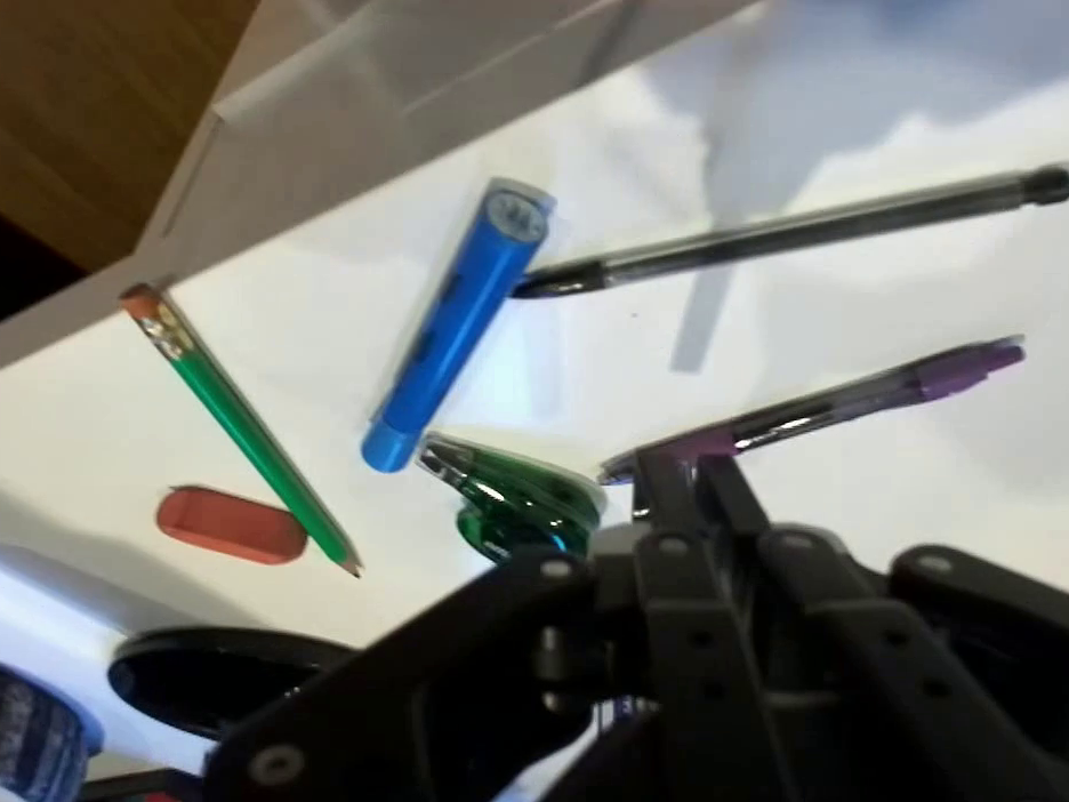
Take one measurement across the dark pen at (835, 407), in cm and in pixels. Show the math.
True span ≈ 14.2 cm
Edge pixels: (599, 481), (1022, 350)
Span in the image = √((1022 - 599)² + (481 - 350)²) = 443 px
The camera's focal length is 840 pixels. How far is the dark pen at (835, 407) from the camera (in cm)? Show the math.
Distance = focal length × true span / span in the image = 840 × 14.2 / 443 = 26.9 cm
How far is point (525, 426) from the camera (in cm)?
28.9
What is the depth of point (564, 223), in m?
0.218
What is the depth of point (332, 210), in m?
0.220
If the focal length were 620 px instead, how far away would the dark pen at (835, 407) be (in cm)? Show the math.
Distance = focal length × true span / span in the image = 620 × 14.2 / 443 = 19.9 cm
